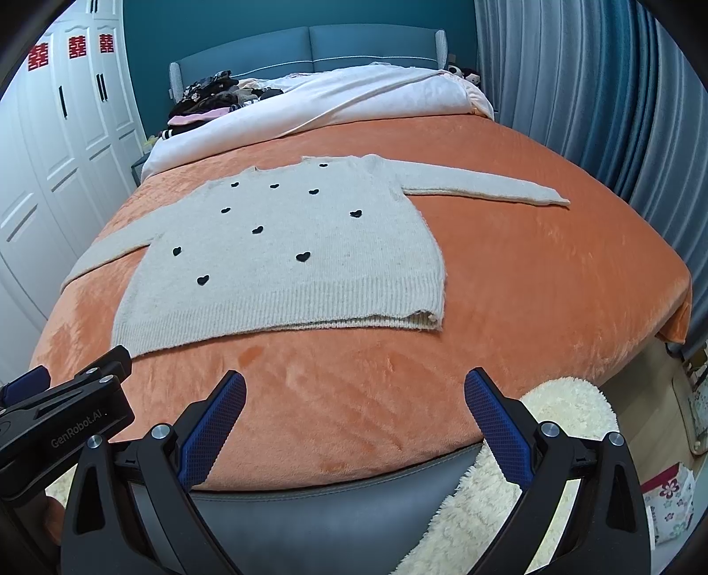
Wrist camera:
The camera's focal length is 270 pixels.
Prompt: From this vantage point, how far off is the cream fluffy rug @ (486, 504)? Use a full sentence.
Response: The distance between the lens and the cream fluffy rug @ (486, 504) is 0.15 m.

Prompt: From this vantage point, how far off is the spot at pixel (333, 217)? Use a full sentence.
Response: The distance between the lens and the spot at pixel (333, 217) is 0.44 m.

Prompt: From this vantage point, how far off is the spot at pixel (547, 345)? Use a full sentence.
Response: The distance between the lens and the spot at pixel (547, 345) is 0.26 m.

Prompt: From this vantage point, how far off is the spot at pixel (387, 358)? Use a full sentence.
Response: The distance between the lens and the spot at pixel (387, 358) is 0.27 m.

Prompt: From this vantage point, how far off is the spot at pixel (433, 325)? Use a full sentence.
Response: The distance between the lens and the spot at pixel (433, 325) is 0.28 m.

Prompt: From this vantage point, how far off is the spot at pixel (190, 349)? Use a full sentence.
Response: The distance between the lens and the spot at pixel (190, 349) is 0.28 m.

